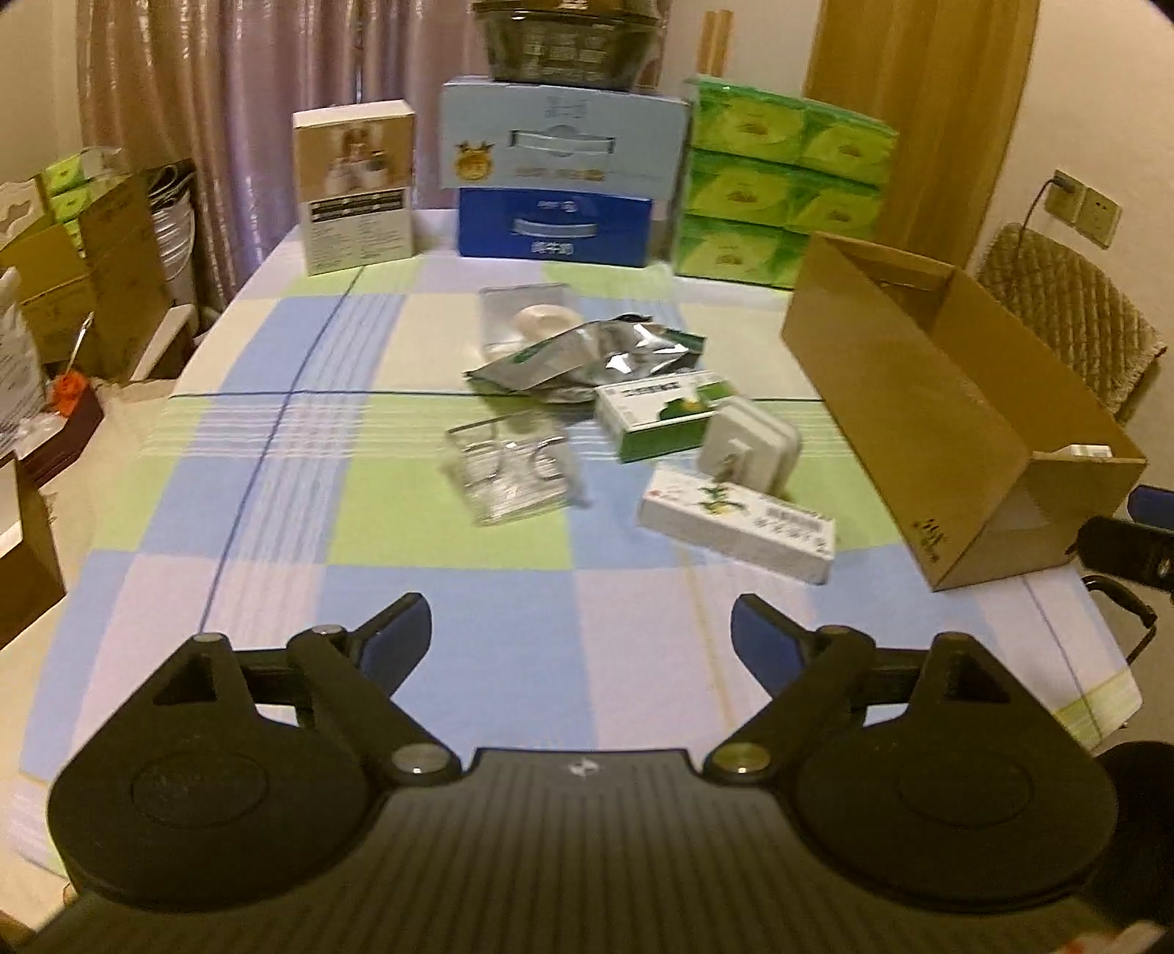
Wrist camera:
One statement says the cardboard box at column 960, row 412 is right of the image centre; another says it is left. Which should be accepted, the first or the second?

the first

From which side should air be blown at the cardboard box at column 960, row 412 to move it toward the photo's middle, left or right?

right

